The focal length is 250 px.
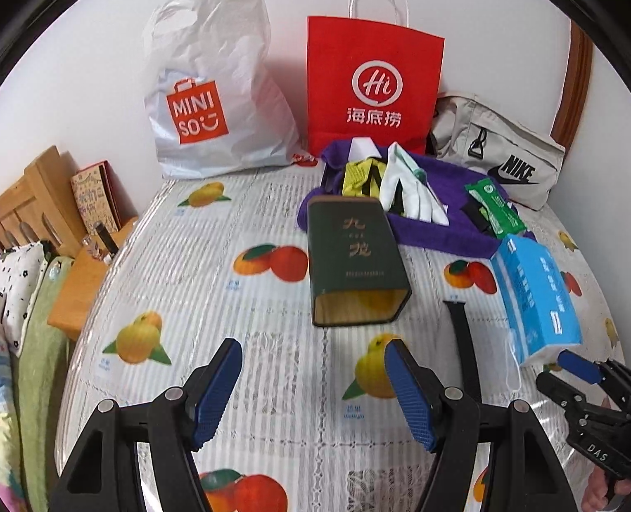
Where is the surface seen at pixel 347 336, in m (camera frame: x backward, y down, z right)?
(-0.225, 0.074, 0.029)

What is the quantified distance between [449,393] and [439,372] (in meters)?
0.158

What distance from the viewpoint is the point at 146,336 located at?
21.0 cm

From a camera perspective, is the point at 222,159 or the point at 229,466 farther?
the point at 222,159

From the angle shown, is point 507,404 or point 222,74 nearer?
point 507,404

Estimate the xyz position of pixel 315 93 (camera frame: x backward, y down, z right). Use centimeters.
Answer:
(-36.2, -27.5, 0.1)

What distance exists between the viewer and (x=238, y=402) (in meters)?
0.177

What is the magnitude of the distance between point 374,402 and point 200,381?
0.521 feet

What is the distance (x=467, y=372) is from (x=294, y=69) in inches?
22.07

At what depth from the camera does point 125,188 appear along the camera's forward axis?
564 millimetres

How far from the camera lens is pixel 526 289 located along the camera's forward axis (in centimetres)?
20.6

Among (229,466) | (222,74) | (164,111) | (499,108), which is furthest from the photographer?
(499,108)

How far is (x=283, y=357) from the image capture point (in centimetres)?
20.9

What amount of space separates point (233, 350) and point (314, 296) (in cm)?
9.5

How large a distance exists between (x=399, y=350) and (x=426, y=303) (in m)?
0.170

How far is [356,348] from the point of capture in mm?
216

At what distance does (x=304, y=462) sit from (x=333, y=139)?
0.466 metres

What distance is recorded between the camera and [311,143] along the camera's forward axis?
1.443 feet

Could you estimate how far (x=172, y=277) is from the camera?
0.262 metres

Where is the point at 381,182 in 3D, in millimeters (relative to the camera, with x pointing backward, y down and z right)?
(-308, -95, 84)

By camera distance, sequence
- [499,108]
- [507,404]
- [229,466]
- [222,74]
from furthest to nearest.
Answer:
[499,108], [222,74], [507,404], [229,466]

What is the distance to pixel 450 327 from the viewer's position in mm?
230

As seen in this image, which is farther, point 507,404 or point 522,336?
point 522,336
